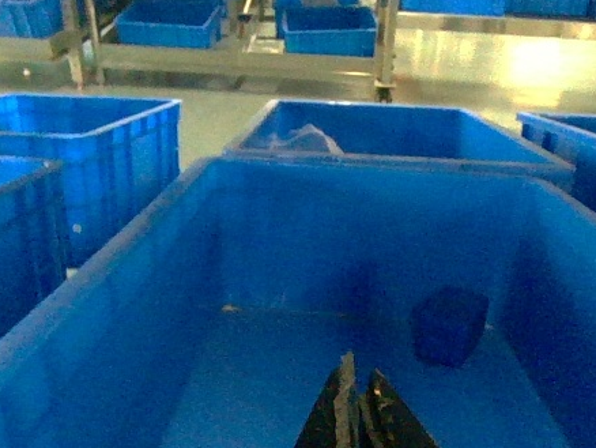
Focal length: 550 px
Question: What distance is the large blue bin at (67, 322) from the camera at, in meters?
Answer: around 0.227m

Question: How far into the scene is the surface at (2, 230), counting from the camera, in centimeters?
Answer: around 41.3cm

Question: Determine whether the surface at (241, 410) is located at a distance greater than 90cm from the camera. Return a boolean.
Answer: false

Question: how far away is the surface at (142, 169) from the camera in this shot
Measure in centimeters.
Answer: around 80.4cm

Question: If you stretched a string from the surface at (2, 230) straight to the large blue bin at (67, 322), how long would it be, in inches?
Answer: around 8.9in

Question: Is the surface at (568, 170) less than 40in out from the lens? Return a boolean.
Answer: true

